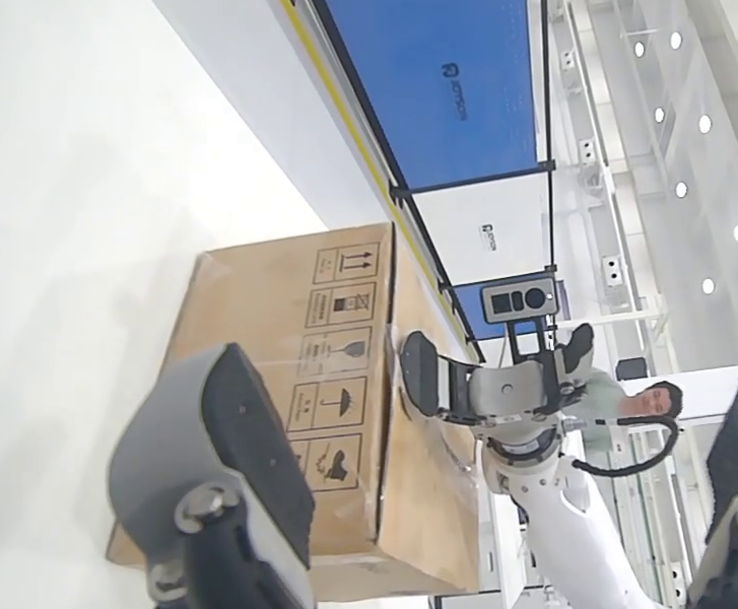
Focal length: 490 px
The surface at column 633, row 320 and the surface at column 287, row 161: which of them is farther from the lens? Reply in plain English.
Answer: From the camera's viewpoint, the farther of the surface at column 633, row 320 and the surface at column 287, row 161 is the surface at column 633, row 320.
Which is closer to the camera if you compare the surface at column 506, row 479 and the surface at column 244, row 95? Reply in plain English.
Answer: Comparing the surface at column 506, row 479 and the surface at column 244, row 95, the smaller distance from the camera belongs to the surface at column 506, row 479.
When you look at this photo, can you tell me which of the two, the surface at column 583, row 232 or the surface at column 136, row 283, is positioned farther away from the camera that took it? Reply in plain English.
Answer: Of the two, the surface at column 583, row 232 and the surface at column 136, row 283, the farther is the surface at column 583, row 232.
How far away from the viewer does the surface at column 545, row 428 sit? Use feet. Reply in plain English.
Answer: The camera sees the surface at column 545, row 428 at a depth of 1 foot.
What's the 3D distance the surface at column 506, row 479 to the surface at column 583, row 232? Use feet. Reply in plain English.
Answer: The distance separating the surface at column 506, row 479 and the surface at column 583, row 232 is roughly 23 feet.
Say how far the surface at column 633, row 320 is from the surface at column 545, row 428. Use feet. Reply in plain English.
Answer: The real-world distance between the surface at column 633, row 320 and the surface at column 545, row 428 is approximately 24 feet.
